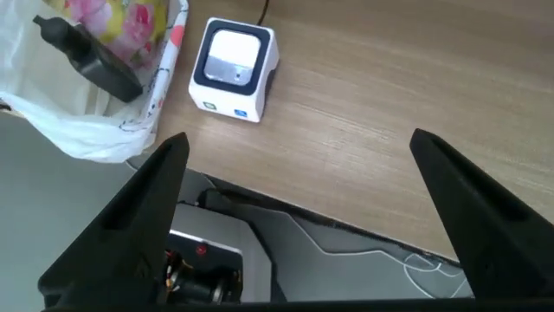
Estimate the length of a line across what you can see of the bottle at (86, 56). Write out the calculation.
True size ≈ 4.3 cm
Edges: (75, 69), (99, 43)
Apparent size = √((99 − 75)² + (69 − 43)²) = 35 px
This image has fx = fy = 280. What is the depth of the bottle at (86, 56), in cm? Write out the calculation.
Distance = focal length × true size ÷ apparent size = 280 × 4.3 ÷ 35 = 34.4 cm
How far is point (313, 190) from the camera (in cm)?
38.0
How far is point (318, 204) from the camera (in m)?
0.375
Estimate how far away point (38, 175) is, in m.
1.173
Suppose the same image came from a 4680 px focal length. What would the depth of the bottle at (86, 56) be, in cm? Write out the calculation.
Distance = focal length × true size ÷ apparent size = 4680 × 4.3 ÷ 35 = 575.0 cm
